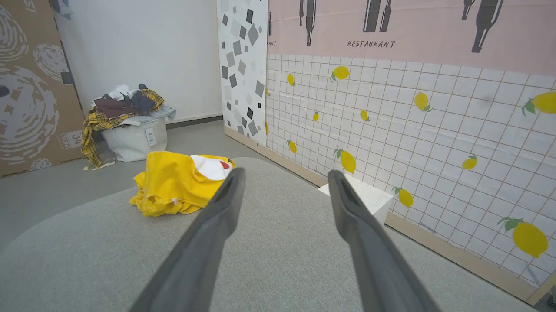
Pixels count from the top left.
1. depth from camera for the spot at (144, 248)
1: 11.6 inches
2: 19.2 inches
3: 31.9 inches
1
2. The spot at (153, 39) is less than 26 inches from camera, true?
1: No
2: Yes
1
3. Depth to the spot at (516, 138), please.
1: 12.8 inches
2: 7.9 inches
3: 20.9 inches
4: 34.0 inches
3
4. depth check: the spot at (132, 74) vs the spot at (397, 104), which is farther
1: the spot at (397, 104)
2: the spot at (132, 74)
2
5. Find the real distance, not the image one, between the spot at (508, 33) and the spot at (123, 274).
1: 60.8 inches
2: 36.1 inches
2
6. Which sits closer to the camera, the spot at (123, 274) or the spot at (508, 33), in this frame?
1: the spot at (123, 274)
2: the spot at (508, 33)
1
